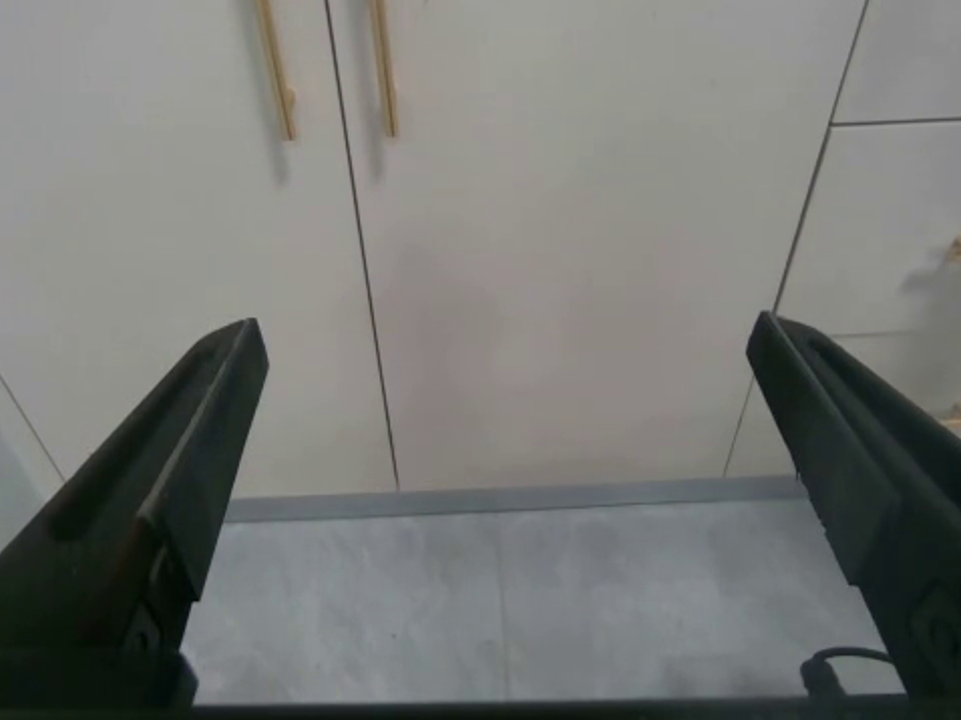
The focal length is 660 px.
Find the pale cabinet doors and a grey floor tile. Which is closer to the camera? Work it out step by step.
Pale cabinet doors: at (586, 238), depth ~ 61.9 cm
Grey floor tile: at (525, 600), depth ~ 83.1 cm
Compare the depths: 61.9 < 83.1
Answer: pale cabinet doors
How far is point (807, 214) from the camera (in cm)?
61.0
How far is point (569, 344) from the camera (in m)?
0.69
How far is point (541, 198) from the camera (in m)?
0.59
